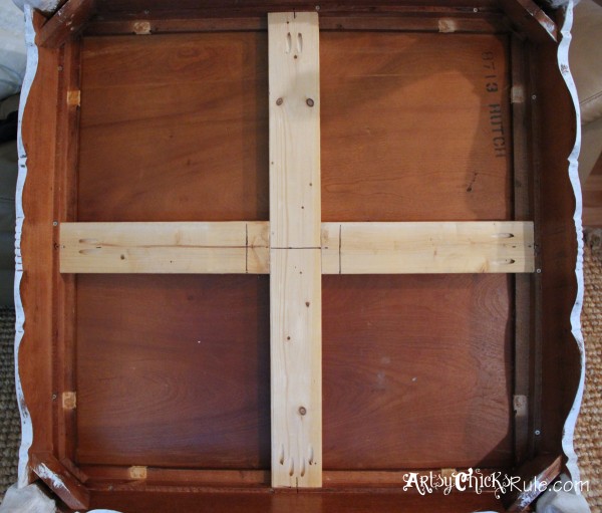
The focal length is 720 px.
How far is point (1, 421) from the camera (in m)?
1.572
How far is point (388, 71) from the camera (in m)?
1.307
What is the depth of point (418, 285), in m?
1.298
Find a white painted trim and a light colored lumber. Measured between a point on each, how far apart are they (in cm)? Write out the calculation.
White painted trim: pixel (19, 262), depth ≈ 121.4 cm
Light colored lumber: pixel (296, 253), depth ≈ 126.4 cm
Difference in the image plane ≈ 46.6 cm
Depth difference = 126.4 − 121.4 = 5.0 cm
Distance = √(difference in the image plane² + depth difference²) = √(46.6² + 5.0²) = 46.9 cm
